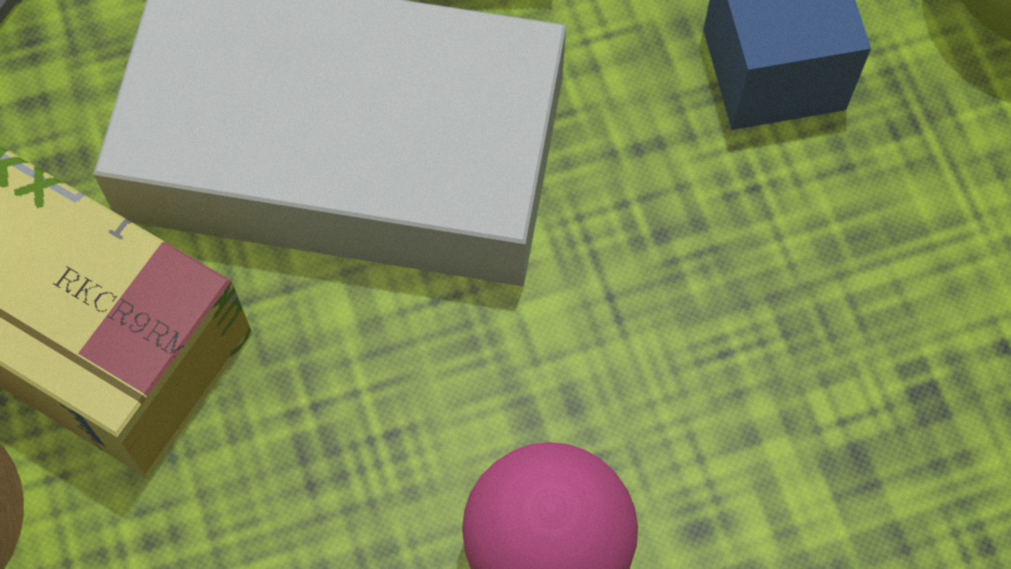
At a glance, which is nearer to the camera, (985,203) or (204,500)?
(204,500)

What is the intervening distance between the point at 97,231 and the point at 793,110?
0.186 m

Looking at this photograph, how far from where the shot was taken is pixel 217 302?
1.258 ft

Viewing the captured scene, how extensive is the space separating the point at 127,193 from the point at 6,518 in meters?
0.086

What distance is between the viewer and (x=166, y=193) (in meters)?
0.406

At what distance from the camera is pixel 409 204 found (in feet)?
1.310

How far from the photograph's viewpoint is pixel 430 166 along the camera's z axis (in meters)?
0.403

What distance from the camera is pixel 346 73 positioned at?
414 millimetres

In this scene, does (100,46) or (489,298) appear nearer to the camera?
(489,298)

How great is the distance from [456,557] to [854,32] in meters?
0.167

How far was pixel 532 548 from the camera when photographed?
35.6 cm

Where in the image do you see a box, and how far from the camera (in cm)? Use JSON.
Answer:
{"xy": [339, 129], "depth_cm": 40.7}

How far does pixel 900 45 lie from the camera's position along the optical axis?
1.477 feet

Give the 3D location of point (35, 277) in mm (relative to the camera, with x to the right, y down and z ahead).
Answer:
(-112, -2, 384)

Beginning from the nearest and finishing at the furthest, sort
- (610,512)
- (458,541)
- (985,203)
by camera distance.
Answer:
(610,512), (458,541), (985,203)

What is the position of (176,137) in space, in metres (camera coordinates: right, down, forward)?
(-0.083, -0.037, 0.406)

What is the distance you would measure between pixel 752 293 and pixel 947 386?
0.055 metres

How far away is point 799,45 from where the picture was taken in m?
0.413
